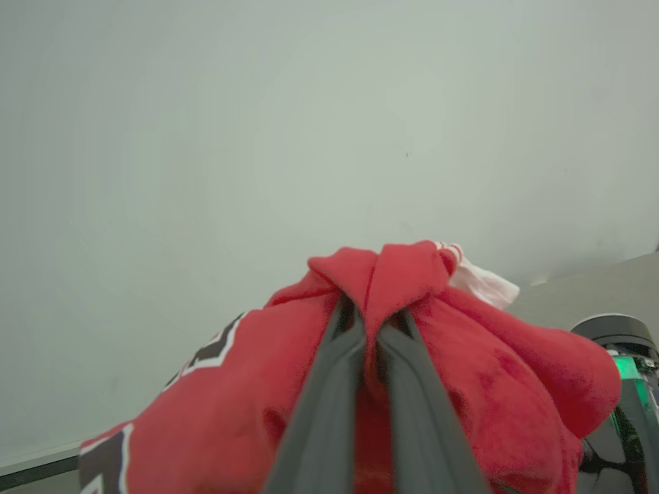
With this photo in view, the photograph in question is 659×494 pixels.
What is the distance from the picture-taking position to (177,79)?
0.522m

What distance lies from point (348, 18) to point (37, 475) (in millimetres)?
1030

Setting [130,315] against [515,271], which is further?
[515,271]

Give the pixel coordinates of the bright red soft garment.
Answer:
(232, 412)

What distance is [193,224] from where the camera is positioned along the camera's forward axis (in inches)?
23.59

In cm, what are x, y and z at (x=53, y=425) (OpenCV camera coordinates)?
(-51.9, 33.7, 63.9)

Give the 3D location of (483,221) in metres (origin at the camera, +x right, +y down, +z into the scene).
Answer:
(0.400, -0.067, 0.833)

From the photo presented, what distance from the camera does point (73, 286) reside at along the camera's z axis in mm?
570

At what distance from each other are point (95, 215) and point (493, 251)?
2.923ft

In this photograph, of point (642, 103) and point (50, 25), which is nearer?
point (50, 25)

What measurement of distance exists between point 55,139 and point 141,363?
1.335 ft

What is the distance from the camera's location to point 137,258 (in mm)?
588

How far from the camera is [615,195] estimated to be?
3.272 ft

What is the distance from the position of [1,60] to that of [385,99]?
1.835ft

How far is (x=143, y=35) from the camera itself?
1.606ft

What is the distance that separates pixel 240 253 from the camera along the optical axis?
0.646 meters

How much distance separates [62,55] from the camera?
0.467m
